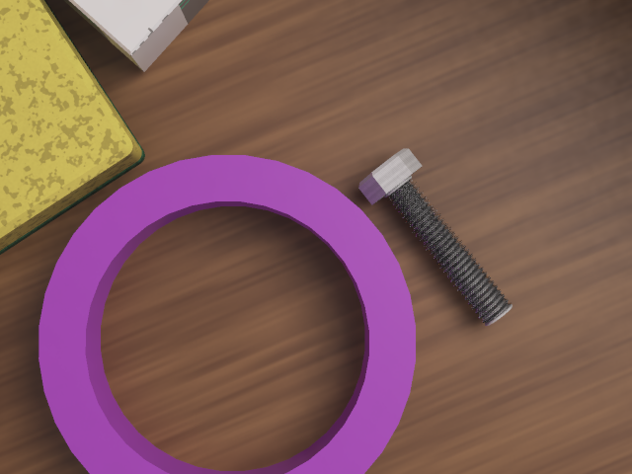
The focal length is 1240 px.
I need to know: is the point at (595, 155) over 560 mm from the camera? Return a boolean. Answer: false
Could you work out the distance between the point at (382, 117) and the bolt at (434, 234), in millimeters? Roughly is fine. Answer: 39
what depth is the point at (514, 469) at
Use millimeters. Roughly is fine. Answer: 354
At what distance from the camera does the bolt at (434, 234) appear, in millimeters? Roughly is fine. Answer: 344
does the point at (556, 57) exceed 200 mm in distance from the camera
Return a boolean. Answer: true
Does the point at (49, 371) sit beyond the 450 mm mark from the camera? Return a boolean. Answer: false
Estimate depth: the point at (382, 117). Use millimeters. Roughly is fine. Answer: 356
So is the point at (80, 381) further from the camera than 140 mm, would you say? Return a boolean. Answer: true
